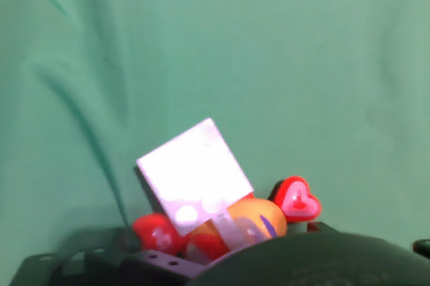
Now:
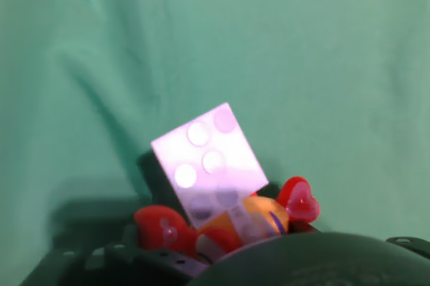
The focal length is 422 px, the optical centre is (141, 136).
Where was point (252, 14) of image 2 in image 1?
[227, 16]
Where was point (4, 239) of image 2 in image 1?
out of view
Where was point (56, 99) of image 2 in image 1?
[31, 113]
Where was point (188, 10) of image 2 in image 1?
[162, 15]
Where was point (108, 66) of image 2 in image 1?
[83, 77]
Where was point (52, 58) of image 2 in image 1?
[24, 71]
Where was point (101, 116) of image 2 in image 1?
[79, 128]
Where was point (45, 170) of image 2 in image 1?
[23, 189]
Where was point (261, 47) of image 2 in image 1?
[239, 48]
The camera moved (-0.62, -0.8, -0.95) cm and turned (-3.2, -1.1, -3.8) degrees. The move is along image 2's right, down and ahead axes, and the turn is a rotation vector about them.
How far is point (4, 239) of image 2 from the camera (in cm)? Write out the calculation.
In image 1: out of view, so can't triangulate
Estimated depth ≈ 23.8 cm
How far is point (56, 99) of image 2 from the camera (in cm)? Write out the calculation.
In image 1: (31, 113)
Lens distortion: small
With the camera's turn undone = (31, 113) rotated by (3.2, 1.1, 3.8) degrees = (42, 82)
Shift in y = 82 - 99 = -17 px
Pixels from centre = 82 - 136 = -54 px
Depth = (focal length × move down - pixels from centre × move ahead) / shift = (422 × (-0.8) - (-54) × (-0.95)) / (-17) = (-337.6 - 51.3) / (-17) = -388.9 / (-17) = 22.9 cm
